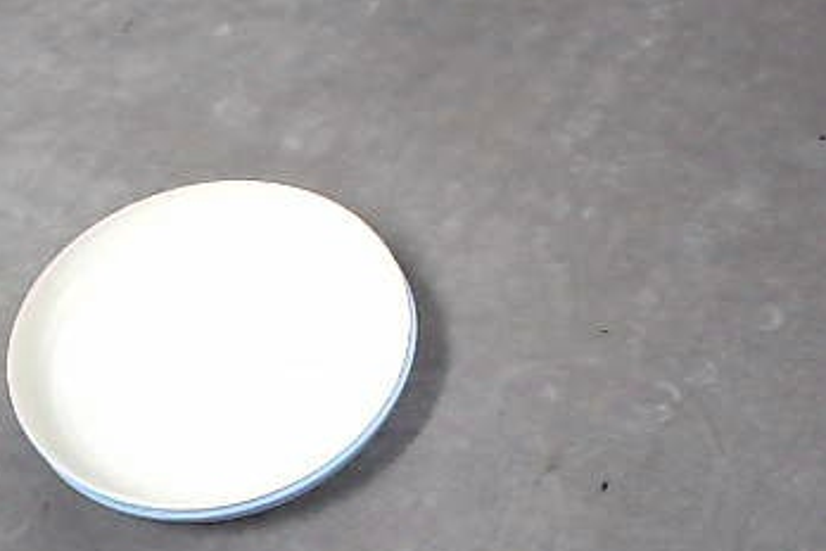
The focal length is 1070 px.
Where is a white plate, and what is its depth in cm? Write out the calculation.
Location: (212, 350)
Opposite edges: (32, 440), (393, 260)
Apparent size = sqrt((393 - 32)**2 + (440 - 260)**2) = 403 px
Physical size ~ 19.7 cm
Distance from the camera = focal length * physical size / apparent size = 1070 * 19.7 / 403 = 52.3 cm
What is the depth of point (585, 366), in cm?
50.1
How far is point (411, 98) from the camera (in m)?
0.643
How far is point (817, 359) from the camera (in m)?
0.475
